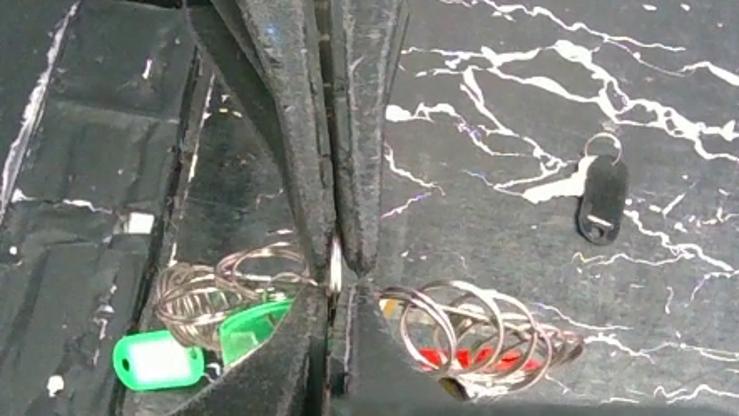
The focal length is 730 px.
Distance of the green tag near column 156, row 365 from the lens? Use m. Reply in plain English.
Along the camera's viewing axis, the green tag near column 156, row 365 is 0.281 meters out.
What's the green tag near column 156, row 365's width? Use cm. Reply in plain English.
To fit around the green tag near column 156, row 365, the fingers should spread 2.2 centimeters.
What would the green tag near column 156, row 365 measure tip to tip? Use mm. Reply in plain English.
The real-world length of the green tag near column 156, row 365 comes to approximately 37 millimeters.
